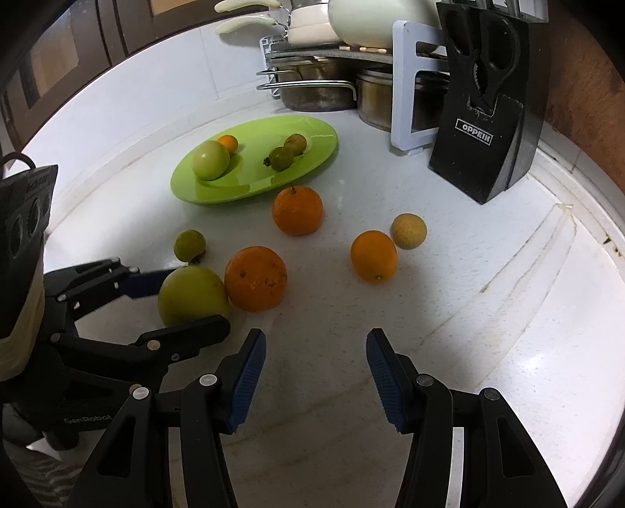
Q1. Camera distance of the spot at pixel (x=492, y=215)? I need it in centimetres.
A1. Roughly 19.6 centimetres

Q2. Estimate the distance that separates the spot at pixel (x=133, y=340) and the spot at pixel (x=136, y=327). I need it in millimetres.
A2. Roughly 13 millimetres

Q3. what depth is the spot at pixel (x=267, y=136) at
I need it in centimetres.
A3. Roughly 32.2 centimetres

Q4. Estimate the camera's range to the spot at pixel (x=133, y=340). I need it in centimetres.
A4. Roughly 15.6 centimetres

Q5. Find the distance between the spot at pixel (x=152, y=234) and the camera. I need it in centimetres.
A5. Roughly 23.0 centimetres

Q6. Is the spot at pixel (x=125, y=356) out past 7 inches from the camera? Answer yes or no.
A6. No

